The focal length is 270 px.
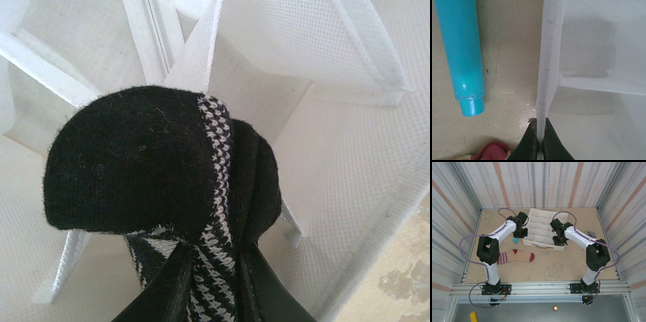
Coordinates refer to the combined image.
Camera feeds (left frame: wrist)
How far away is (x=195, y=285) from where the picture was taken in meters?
0.08

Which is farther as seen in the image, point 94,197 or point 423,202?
point 423,202

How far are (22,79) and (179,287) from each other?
0.15 m

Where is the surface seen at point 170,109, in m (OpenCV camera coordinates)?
(-0.011, -0.013, 0.070)

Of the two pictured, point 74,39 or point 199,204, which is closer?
point 199,204

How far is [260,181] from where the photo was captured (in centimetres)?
8.2

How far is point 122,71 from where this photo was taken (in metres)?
0.15

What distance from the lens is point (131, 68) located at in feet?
0.50

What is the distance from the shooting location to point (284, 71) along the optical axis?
159 millimetres

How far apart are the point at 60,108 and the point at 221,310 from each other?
0.452ft

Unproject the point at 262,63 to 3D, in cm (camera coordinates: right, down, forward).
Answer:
(3.0, -5.8, 16.1)

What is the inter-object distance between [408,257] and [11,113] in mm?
306

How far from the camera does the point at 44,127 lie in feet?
0.50

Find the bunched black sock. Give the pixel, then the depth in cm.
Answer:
(134,161), 6.6 cm

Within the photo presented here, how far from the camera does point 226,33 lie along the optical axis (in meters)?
0.15

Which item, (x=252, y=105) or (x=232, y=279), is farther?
(x=252, y=105)

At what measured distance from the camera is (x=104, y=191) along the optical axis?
67mm

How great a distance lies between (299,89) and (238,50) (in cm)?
4.7
